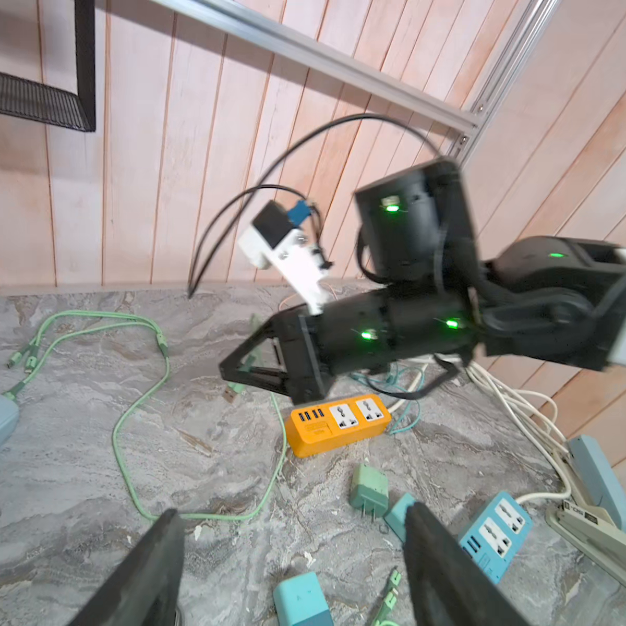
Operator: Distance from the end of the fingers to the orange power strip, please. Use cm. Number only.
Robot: 36.6
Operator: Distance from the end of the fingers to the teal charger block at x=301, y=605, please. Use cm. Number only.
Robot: 28.0
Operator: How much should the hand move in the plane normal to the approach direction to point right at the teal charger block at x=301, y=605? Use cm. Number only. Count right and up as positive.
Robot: 0.6, -25.9
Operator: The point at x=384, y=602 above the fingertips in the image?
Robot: no
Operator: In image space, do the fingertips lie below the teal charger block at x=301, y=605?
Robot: no
